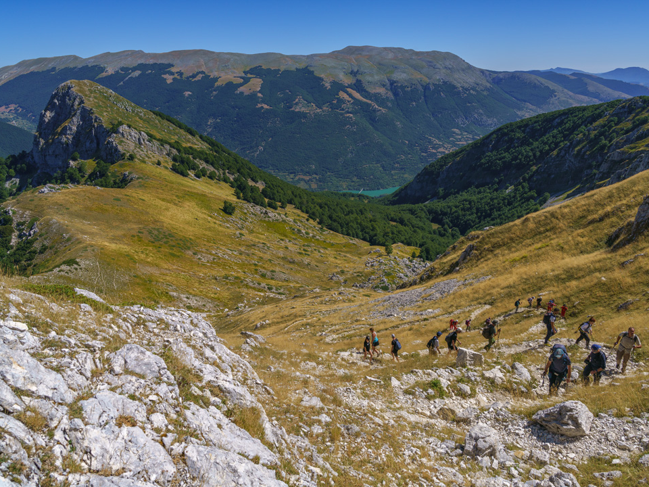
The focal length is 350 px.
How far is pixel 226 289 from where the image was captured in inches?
3022

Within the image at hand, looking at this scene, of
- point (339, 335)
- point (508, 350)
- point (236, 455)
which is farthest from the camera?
point (339, 335)

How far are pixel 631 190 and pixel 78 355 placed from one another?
186 feet

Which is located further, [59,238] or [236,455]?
[59,238]

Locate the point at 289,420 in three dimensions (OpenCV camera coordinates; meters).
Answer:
(-1.40, 7.08, 14.21)

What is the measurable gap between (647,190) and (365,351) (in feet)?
133

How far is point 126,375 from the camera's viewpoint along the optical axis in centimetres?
1118

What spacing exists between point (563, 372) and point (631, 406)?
119 inches

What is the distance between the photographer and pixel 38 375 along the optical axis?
9.27 m

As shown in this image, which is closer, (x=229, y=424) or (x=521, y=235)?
(x=229, y=424)

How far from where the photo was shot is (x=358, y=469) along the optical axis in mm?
12034

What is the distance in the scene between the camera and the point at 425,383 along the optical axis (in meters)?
18.8

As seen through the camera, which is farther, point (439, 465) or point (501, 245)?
point (501, 245)

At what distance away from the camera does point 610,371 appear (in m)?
16.8

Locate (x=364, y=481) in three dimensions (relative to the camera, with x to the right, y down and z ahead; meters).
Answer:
(1.30, 7.63, 11.32)

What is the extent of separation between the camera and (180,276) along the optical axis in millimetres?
74727

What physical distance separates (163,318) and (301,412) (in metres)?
8.98

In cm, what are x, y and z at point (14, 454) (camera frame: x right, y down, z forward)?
(-608, 416, 714)

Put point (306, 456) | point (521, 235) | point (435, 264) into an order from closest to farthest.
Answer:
point (306, 456), point (521, 235), point (435, 264)

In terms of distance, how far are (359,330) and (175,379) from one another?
27.1 m

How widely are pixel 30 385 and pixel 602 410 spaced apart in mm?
18590

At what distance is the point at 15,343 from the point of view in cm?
1007

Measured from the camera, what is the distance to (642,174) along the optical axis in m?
45.0
